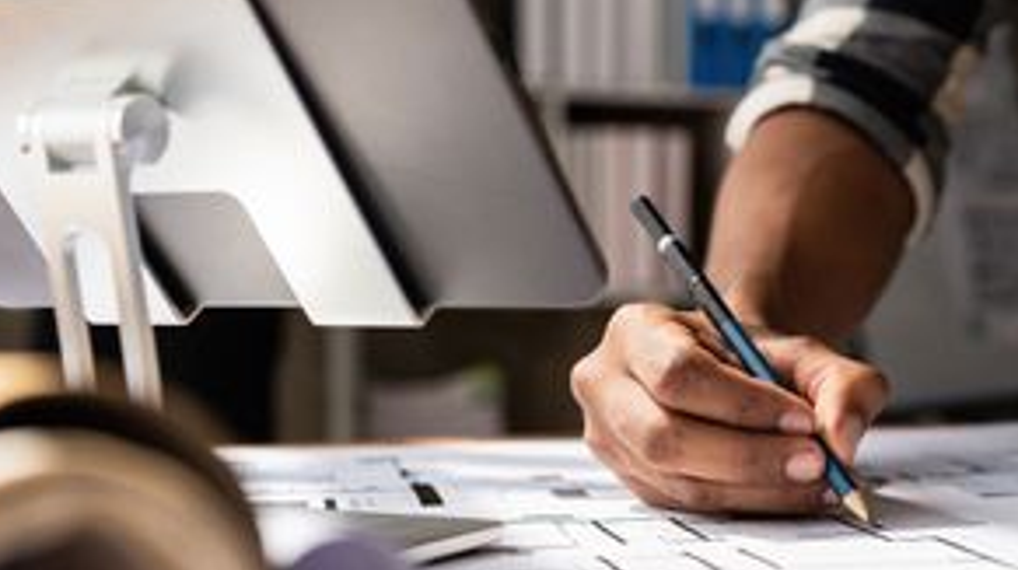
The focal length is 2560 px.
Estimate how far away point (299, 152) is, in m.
0.923
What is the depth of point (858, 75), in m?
1.318
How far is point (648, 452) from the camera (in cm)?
96.3
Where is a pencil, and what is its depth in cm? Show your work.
Pixel: (743, 344)
Opposite edges: (634, 201), (872, 522)
Apparent size = √((872 − 634)² + (522 − 201)²) = 400 px
Physical size ≈ 15.6 cm
Depth = focal length × physical size ÷ apparent size = 2560 × 15.6 ÷ 400 = 99.8 cm
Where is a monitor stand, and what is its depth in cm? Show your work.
Pixel: (99, 211)
Opposite edges: (85, 75), (131, 396)
Apparent size = √((131 − 85)² + (396 − 75)²) = 324 px
Physical size ≈ 11.5 cm
Depth = focal length × physical size ÷ apparent size = 2560 × 11.5 ÷ 324 = 90.9 cm
